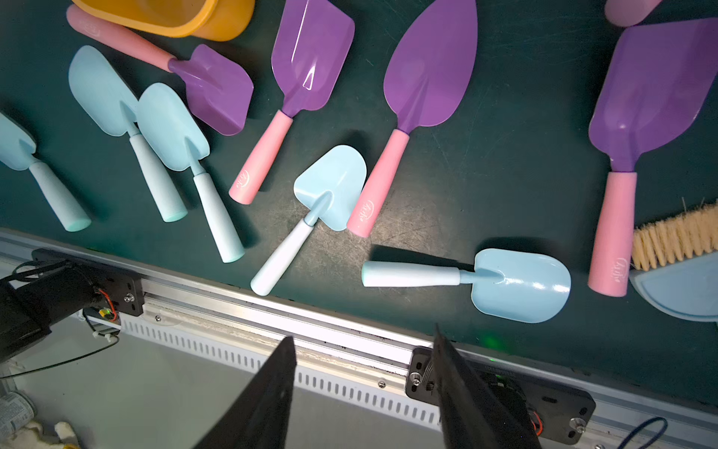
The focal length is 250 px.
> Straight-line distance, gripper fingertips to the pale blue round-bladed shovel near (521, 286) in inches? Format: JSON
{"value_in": 8.7}
